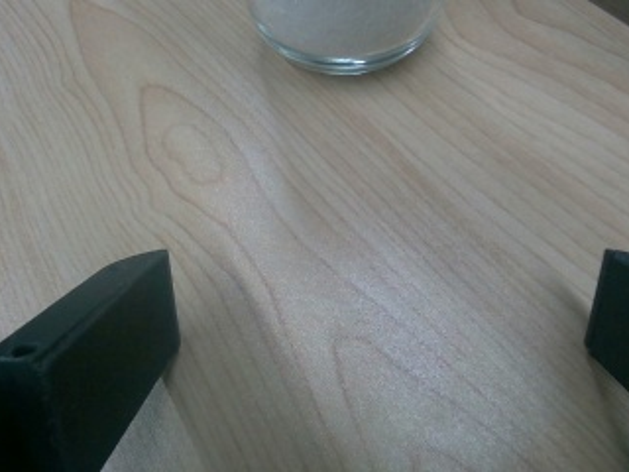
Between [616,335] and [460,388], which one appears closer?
[616,335]

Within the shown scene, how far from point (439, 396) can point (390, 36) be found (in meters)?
0.141

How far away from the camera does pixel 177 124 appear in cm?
18.1

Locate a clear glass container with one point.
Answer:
[348, 34]

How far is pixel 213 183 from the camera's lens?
0.166m

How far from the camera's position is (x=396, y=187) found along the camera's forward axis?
0.525 ft

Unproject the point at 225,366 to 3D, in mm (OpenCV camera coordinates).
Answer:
(-27, 40, 132)

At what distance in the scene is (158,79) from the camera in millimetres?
194

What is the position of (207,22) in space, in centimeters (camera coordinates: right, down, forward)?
(-5.2, -10.5, 21.3)

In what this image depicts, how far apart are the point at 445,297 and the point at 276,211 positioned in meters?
0.067

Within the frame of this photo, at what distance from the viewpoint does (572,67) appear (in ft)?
0.611

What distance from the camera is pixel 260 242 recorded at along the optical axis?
15.2 cm

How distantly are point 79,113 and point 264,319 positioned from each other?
0.407 ft

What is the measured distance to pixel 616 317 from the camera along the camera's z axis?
0.086m

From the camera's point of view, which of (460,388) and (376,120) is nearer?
(460,388)

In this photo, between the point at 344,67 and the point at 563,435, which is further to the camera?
the point at 344,67

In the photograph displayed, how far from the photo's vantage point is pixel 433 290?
140mm

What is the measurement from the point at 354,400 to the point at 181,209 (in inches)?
3.59
